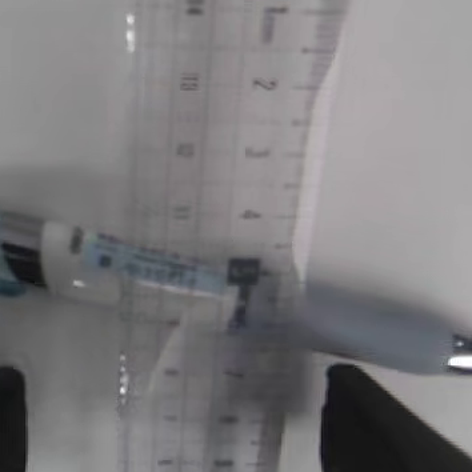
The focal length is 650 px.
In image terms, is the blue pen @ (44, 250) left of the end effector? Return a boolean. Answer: true
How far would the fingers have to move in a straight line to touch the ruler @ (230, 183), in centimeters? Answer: roughly 4.5 centimeters
